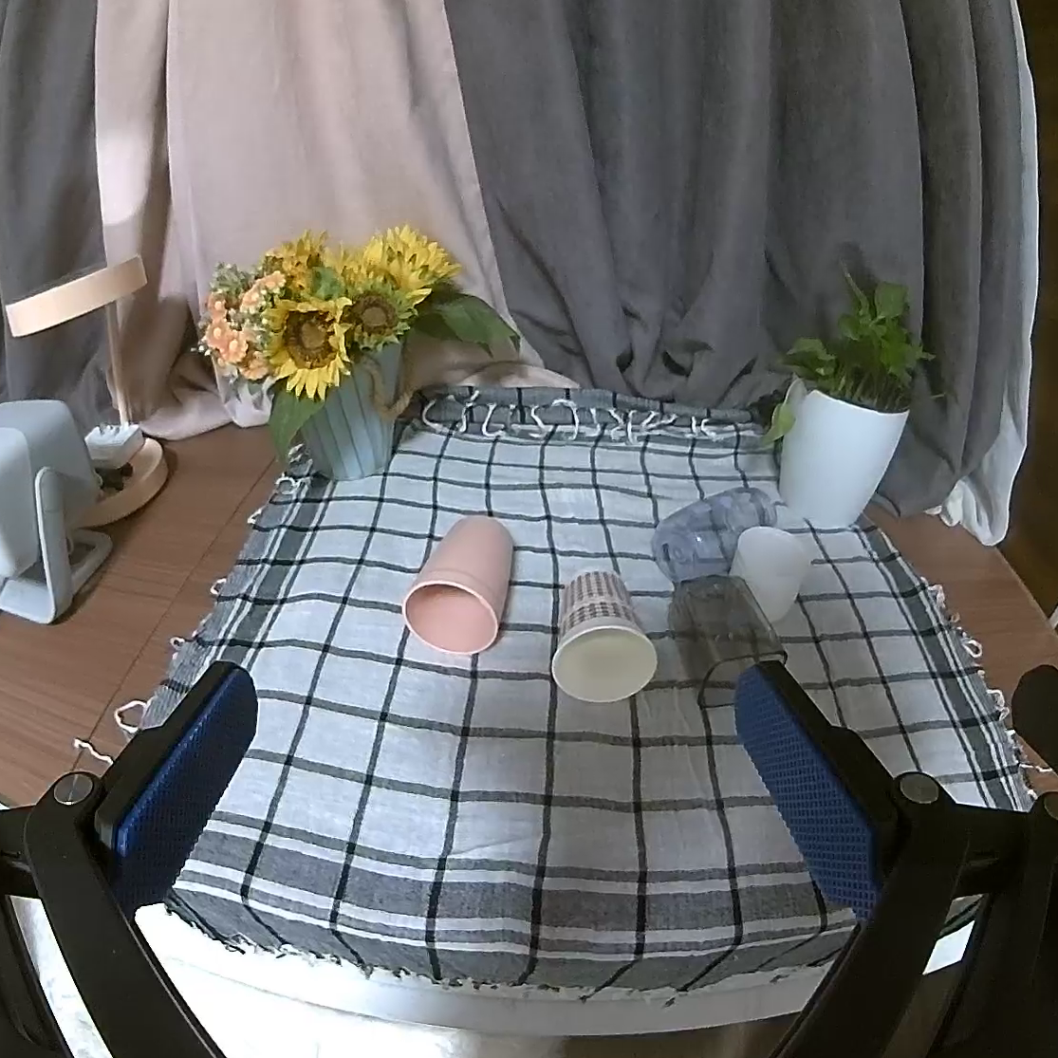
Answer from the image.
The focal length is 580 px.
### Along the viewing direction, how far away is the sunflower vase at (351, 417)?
61.1 centimetres

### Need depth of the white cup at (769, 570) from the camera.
44.2 centimetres

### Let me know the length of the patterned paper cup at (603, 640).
9.6 centimetres

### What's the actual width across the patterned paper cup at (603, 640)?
6.8 centimetres

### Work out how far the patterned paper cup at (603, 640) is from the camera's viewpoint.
39.3 centimetres

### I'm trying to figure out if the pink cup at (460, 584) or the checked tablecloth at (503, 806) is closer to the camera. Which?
The checked tablecloth

